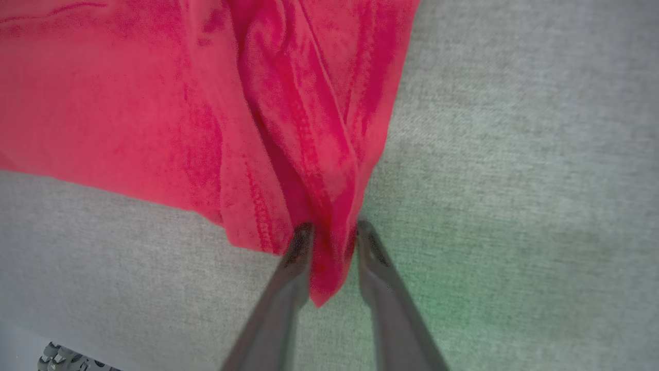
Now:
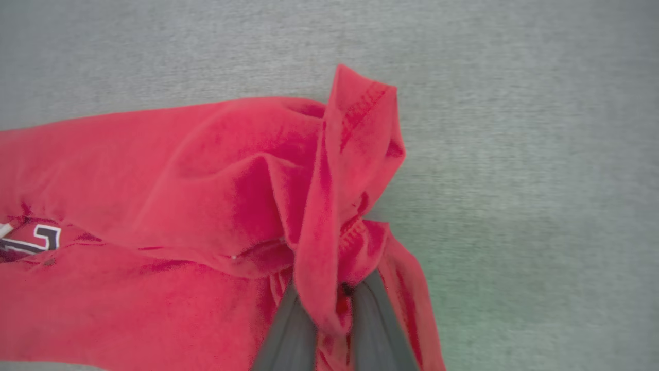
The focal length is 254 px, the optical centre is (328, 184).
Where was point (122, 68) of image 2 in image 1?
out of view
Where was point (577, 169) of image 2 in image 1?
out of view
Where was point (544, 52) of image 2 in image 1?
out of view
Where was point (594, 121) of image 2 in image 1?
out of view
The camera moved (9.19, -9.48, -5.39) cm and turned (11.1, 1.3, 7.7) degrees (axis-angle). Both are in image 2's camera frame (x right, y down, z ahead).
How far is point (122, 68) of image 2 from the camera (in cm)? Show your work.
Same point in image 1: out of view, so can't triangulate
Depth by eye ~ 18.2 cm
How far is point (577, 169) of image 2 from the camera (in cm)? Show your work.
Same point in image 1: out of view, so can't triangulate
Depth by eye ~ 13.1 cm
